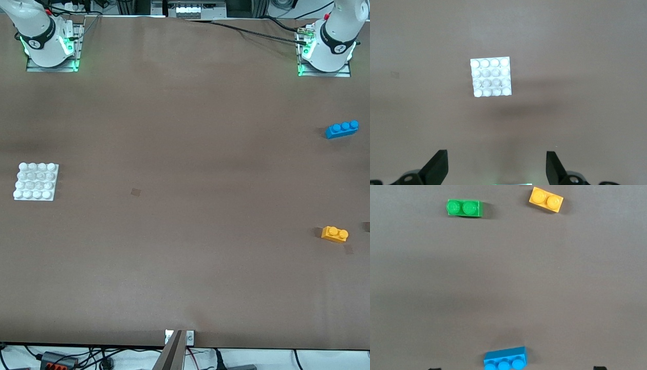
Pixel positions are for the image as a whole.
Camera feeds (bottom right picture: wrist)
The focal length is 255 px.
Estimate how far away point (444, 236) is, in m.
0.551
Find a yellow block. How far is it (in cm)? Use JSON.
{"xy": [546, 199], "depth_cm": 50.2}
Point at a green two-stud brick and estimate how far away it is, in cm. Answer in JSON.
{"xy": [465, 209], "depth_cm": 48.8}
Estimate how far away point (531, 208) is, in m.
0.540
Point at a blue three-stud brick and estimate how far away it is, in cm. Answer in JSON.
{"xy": [505, 361], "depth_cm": 56.5}
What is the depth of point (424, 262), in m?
0.562
